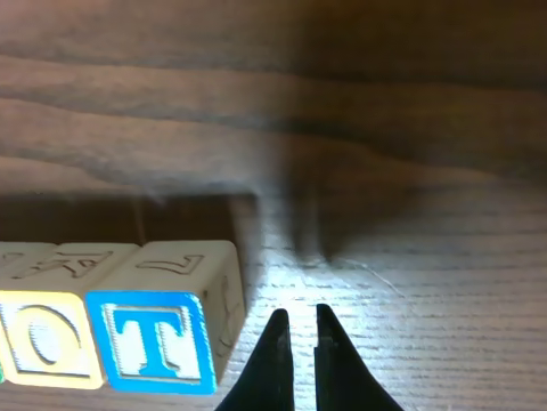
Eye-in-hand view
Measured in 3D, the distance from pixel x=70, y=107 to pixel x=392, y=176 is 10 cm.
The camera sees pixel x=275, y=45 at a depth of 10 cm.
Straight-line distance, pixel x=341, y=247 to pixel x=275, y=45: 6 cm.
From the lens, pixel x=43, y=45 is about 11 cm away.
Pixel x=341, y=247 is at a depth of 11 cm.
